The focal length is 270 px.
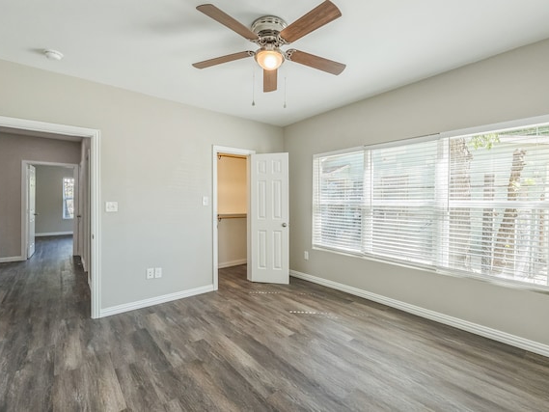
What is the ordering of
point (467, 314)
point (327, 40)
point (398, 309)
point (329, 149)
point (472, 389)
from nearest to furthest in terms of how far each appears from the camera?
point (472, 389)
point (327, 40)
point (467, 314)
point (398, 309)
point (329, 149)

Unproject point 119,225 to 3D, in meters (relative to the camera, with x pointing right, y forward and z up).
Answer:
(-1.83, 3.25, -0.23)

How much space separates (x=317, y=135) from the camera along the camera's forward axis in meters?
4.28

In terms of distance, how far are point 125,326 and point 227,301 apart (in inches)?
45.8

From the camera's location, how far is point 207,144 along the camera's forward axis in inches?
156

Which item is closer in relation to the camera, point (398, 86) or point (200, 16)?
point (200, 16)

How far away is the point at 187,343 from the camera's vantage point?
8.35 ft

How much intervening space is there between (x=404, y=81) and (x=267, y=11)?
1879 mm

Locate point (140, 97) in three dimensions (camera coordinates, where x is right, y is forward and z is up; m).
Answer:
(-1.65, 3.39, 1.33)

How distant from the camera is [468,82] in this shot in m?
2.66

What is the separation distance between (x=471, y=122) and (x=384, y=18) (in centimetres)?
143

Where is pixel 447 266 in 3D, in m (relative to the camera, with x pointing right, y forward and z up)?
(1.84, 2.84, -0.65)

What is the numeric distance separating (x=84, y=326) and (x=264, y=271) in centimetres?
239

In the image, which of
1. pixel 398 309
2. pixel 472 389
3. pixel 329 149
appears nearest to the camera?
pixel 472 389

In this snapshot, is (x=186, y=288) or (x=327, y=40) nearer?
(x=327, y=40)

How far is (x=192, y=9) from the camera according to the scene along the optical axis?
1914 mm

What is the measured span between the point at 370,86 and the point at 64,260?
6.88m

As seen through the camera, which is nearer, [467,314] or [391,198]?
[467,314]

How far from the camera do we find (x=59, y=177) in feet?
32.2

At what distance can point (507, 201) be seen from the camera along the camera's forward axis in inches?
95.7

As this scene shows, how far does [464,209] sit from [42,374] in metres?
3.93

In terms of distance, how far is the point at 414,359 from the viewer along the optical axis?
2.23m

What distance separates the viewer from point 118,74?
290 centimetres
